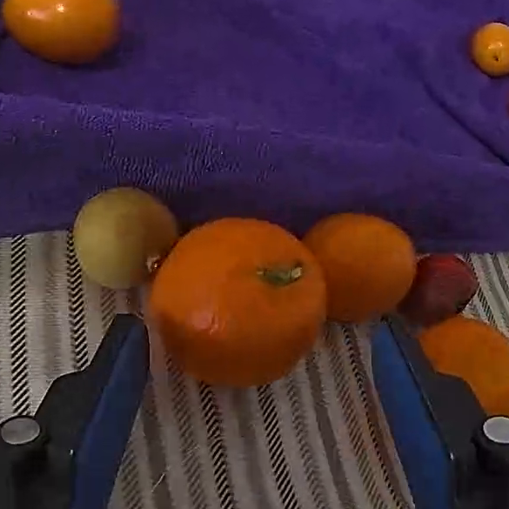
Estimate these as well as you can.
**Grasp planning: width of the big orange at (237, 299) in cm? Tell me briefly.**
Roughly 3.9 cm.

**I need to know which is nearer the camera, the oval orange fruit at (63, 16) or the big orange at (237, 299). Tell me briefly.**
The big orange.

**How far off is the small greenish-brown fruit at (121, 232) from whoever took this picture in cm? Tell me briefly.**
Around 12.6 cm.

